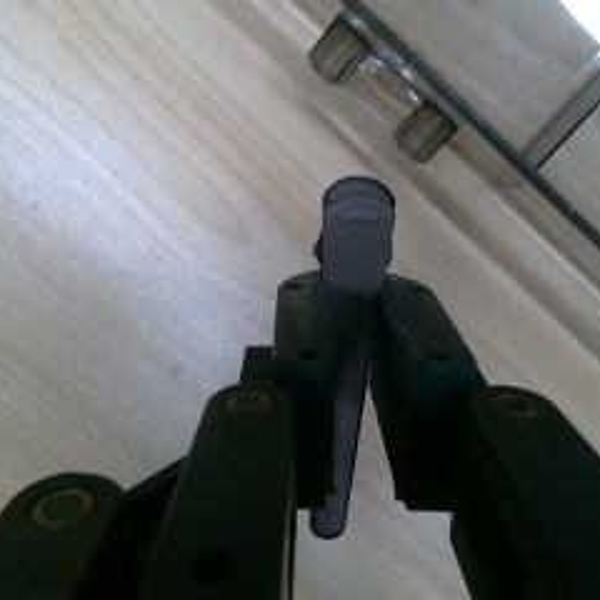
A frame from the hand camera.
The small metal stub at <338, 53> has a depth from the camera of 0.112 m.
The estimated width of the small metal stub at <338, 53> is 0.011 m.
